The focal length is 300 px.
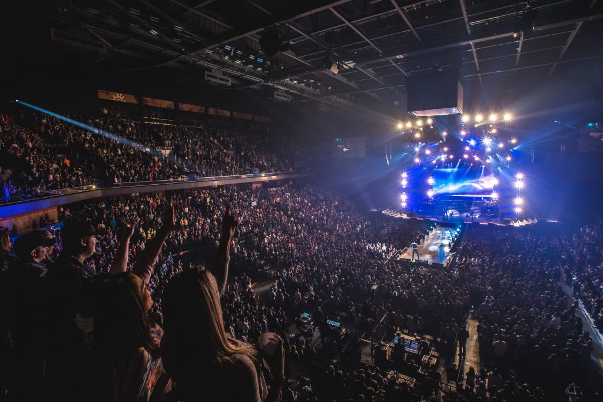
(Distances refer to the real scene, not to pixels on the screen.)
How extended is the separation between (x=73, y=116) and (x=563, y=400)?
78.7ft

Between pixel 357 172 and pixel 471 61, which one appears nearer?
pixel 471 61

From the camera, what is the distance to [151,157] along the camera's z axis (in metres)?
18.9

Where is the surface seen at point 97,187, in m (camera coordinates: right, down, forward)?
(-10.24, -0.68, 14.90)

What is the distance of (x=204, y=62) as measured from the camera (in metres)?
15.0

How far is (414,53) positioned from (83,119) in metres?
18.2

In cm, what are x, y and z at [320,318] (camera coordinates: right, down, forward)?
(62, 392, 989)

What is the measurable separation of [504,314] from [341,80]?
14918 mm

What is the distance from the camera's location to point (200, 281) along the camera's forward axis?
1.26 metres

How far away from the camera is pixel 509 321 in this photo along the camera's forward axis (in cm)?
932

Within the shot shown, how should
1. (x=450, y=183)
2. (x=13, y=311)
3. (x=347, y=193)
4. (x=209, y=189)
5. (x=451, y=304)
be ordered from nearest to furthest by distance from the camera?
(x=13, y=311)
(x=451, y=304)
(x=209, y=189)
(x=450, y=183)
(x=347, y=193)

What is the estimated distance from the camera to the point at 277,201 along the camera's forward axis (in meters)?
25.5

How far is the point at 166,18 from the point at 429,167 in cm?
2715

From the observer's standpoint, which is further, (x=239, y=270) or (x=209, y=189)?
(x=209, y=189)

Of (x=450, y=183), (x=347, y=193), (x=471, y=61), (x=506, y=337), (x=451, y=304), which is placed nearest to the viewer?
(x=506, y=337)

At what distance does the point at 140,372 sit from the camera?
1.46 metres

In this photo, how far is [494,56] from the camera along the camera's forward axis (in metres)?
14.3

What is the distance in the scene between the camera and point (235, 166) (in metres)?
24.5

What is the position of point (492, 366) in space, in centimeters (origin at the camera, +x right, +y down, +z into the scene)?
(550, 478, 854)

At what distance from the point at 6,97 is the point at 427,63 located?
20.8 m

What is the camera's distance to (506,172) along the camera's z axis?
26125 millimetres

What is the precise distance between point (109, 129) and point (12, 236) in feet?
31.3

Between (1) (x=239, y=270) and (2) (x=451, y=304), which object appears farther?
(1) (x=239, y=270)
